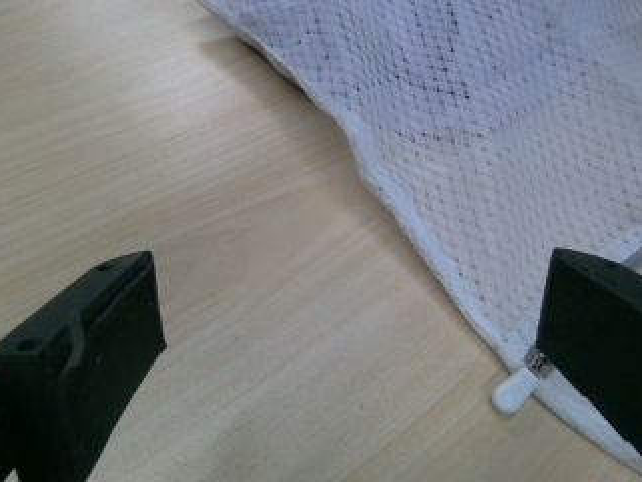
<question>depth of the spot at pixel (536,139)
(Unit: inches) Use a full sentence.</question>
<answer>From the viewpoint of this photo, the spot at pixel (536,139) is 9 in away.</answer>
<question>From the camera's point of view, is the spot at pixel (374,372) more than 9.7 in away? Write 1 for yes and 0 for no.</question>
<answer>0</answer>
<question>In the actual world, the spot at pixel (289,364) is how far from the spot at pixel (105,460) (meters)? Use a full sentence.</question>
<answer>The real-world distance between the spot at pixel (289,364) and the spot at pixel (105,460) is approximately 0.07 m.</answer>
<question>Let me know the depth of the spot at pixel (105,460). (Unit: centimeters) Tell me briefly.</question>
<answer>The depth of the spot at pixel (105,460) is 15 cm.</answer>
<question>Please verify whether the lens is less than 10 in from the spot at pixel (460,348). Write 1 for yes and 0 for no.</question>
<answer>1</answer>
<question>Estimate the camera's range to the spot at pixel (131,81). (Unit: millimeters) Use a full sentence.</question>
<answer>Along the camera's viewing axis, the spot at pixel (131,81) is 251 mm out.</answer>
